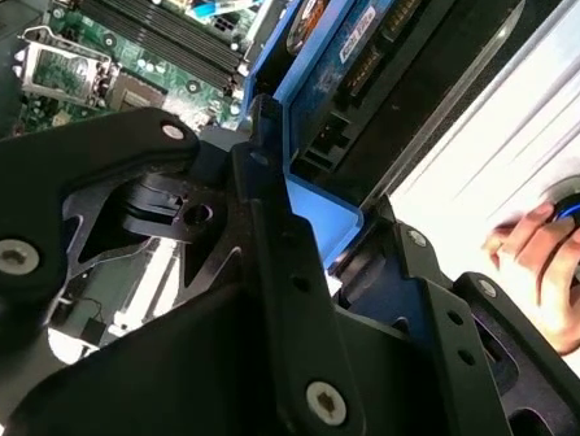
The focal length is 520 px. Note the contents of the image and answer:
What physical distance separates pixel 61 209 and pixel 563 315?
0.471 m

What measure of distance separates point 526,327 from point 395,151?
5.0 cm

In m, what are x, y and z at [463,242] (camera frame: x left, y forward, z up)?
(-0.169, 0.506, -0.023)

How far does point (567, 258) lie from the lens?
0.413m

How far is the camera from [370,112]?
12.5cm

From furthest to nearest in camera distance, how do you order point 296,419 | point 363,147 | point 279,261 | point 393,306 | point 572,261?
point 572,261
point 363,147
point 393,306
point 279,261
point 296,419

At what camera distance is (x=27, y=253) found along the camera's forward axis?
0.067 meters

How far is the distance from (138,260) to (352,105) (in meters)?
0.398

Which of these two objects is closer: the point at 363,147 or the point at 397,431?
the point at 397,431

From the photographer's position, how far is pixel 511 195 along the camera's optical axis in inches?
18.36

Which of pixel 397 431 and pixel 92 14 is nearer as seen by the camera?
pixel 397 431

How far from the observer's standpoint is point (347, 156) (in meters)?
0.131

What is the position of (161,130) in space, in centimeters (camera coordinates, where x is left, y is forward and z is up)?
(2.7, 10.6, 1.8)

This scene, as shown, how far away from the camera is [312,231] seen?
0.320 ft

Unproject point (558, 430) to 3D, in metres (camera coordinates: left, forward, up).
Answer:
(-0.048, 0.095, -0.038)

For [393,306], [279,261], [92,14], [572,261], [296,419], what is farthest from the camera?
[572,261]

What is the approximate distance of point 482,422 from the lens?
0.250 ft

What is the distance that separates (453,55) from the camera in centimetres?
11.6

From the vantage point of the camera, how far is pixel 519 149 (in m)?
0.437

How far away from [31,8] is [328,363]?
17.13 inches

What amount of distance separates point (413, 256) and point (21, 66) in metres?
0.391

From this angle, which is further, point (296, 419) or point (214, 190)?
point (214, 190)

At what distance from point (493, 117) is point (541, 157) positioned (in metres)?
0.059
